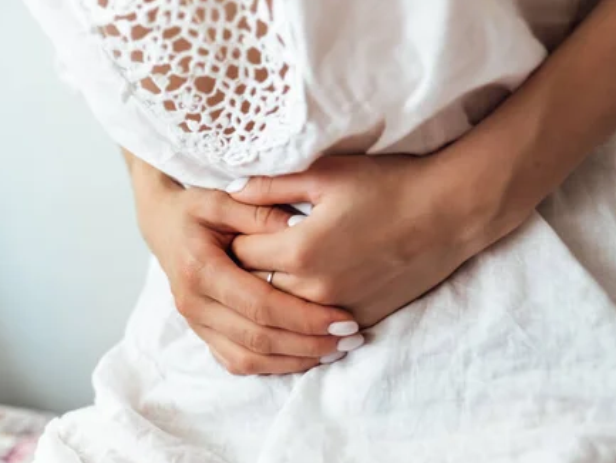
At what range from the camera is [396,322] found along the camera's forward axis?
53cm

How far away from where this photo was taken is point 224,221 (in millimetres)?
567

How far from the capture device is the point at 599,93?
49 cm

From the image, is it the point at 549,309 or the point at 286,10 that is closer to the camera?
the point at 286,10

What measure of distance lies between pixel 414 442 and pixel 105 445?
24 centimetres

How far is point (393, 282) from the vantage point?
53cm

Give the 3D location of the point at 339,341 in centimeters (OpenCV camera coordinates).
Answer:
(2, 7, 54)

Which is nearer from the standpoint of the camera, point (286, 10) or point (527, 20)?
point (286, 10)

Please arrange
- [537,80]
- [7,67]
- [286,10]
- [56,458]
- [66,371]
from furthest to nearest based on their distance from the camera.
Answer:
[66,371], [7,67], [56,458], [537,80], [286,10]

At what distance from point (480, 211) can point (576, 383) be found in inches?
4.8

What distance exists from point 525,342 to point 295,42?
231 millimetres

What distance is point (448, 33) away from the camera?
16.6 inches

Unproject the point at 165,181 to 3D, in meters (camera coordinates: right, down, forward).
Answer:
(-0.12, -0.04, 0.66)

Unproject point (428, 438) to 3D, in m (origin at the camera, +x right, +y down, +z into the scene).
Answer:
(0.08, 0.13, 0.51)

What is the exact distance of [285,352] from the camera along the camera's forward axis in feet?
1.80

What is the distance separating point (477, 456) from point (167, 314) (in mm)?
289

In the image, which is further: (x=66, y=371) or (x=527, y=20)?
(x=66, y=371)

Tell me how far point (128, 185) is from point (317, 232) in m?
0.55

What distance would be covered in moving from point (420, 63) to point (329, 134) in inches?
2.6

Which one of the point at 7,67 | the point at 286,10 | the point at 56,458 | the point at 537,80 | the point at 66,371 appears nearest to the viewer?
the point at 286,10

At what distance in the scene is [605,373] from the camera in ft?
1.60

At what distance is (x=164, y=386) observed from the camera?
0.64 metres

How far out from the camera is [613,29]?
19.1 inches
